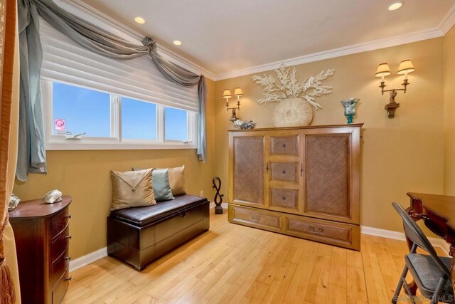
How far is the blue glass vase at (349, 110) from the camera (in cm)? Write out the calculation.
Edge pixels: (349, 98), (349, 123)
Physical size ≈ 34.8 cm
Size in the image = 123 − 98 = 25 px
Focal length ≈ 190 px
Distance = focal length × physical size / size in the image = 190 × 34.8 / 25 = 264.5 cm
